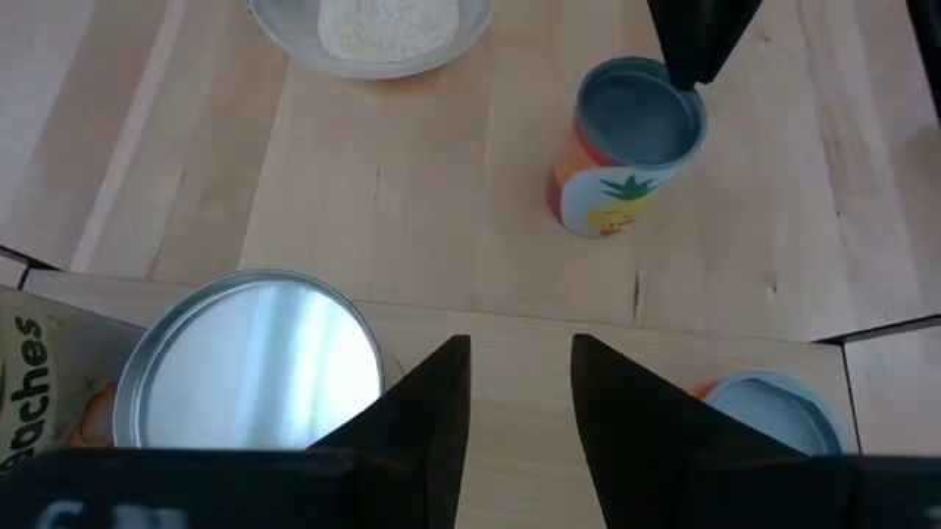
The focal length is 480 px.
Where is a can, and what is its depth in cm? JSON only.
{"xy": [635, 134], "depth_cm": 22.7}
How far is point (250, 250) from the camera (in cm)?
28.3
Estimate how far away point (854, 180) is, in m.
0.322
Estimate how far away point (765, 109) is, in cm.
33.7
